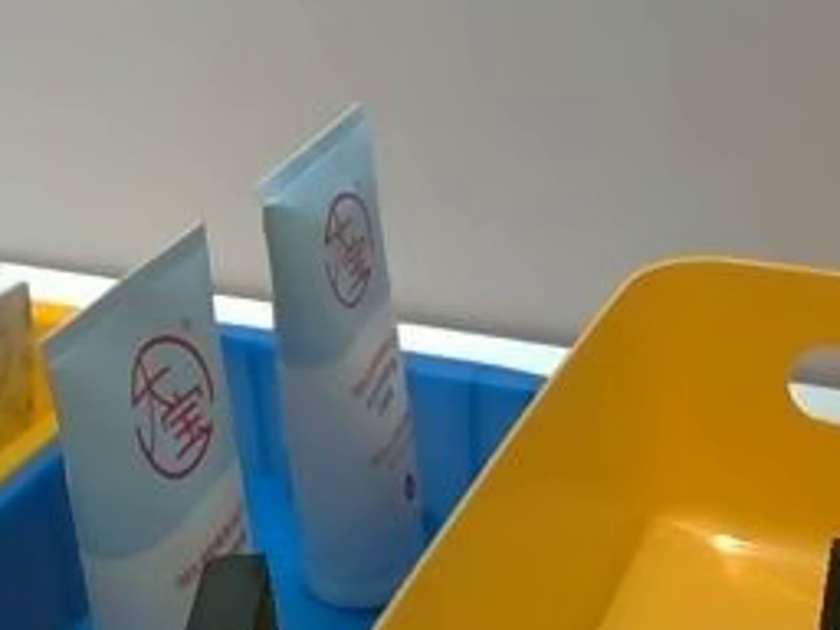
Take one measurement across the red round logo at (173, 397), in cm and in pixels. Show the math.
Real size ~ 3.6 cm
Endpoints: (173, 336), (173, 477)
Size in pixels = 477 - 336 = 141 px
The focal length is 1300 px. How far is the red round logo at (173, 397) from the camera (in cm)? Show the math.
Depth = focal length * real size / size in pixels = 1300 * 3.6 / 141 = 33.2 cm
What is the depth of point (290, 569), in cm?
48.7
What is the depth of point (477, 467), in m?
0.50
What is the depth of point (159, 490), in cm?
32.8
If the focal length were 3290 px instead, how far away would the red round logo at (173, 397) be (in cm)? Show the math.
Depth = focal length * real size / size in pixels = 3290 * 3.6 / 141 = 84.0 cm
